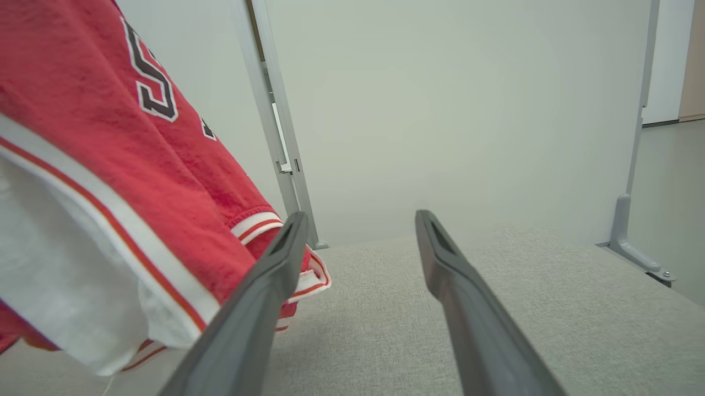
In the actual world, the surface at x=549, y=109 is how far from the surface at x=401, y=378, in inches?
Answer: Approximately 31.6 in
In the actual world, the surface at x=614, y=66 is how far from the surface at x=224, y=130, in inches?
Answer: Approximately 42.2 in
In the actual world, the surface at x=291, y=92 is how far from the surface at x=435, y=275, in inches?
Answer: Approximately 28.3 in
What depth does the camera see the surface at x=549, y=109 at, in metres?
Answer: Approximately 0.729 m
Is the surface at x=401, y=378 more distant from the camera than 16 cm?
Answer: Yes
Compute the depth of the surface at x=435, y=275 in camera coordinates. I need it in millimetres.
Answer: Approximately 86 mm
